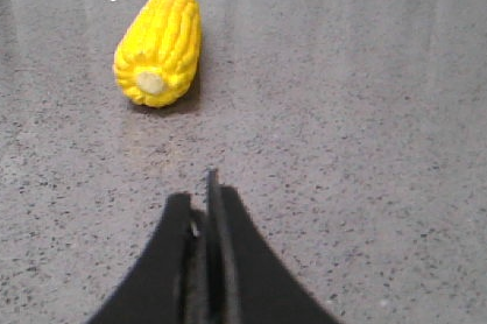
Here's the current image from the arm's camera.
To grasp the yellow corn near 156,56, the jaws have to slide left.
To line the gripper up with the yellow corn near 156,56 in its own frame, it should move 1.0 in left and 1.4 in down.
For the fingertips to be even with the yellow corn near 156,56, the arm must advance 8.8 in.
